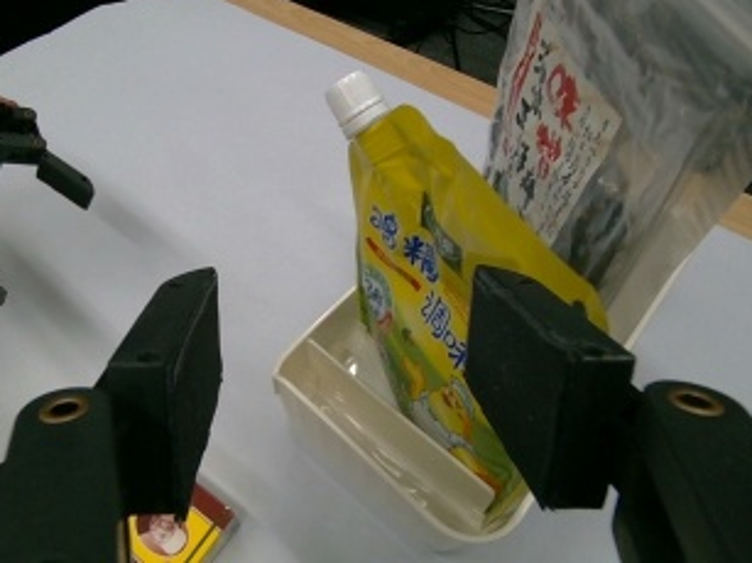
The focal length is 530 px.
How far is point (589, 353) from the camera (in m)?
0.069
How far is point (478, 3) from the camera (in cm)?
194.7
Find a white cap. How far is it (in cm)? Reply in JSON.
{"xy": [353, 96], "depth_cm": 20.7}
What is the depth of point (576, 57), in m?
0.208
